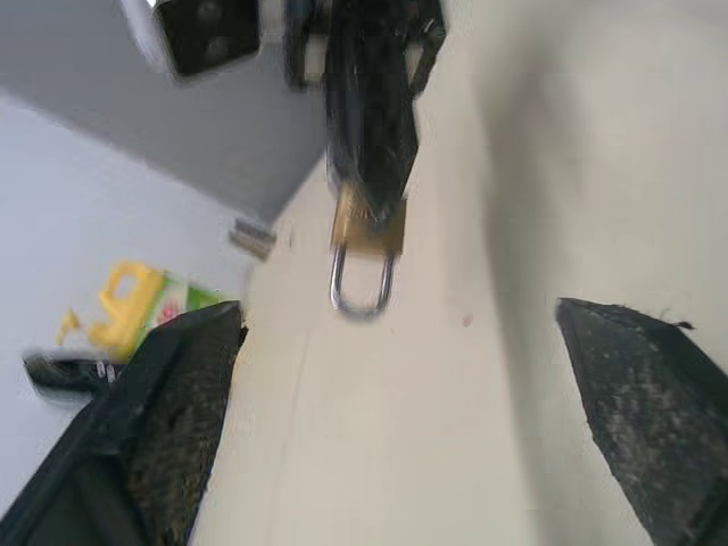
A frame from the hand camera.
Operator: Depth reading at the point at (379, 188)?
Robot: Roughly 128 millimetres
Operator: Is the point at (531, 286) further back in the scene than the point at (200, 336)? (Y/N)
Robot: Y
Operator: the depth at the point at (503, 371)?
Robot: Roughly 190 millimetres
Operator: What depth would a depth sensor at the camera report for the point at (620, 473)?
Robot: Roughly 77 millimetres
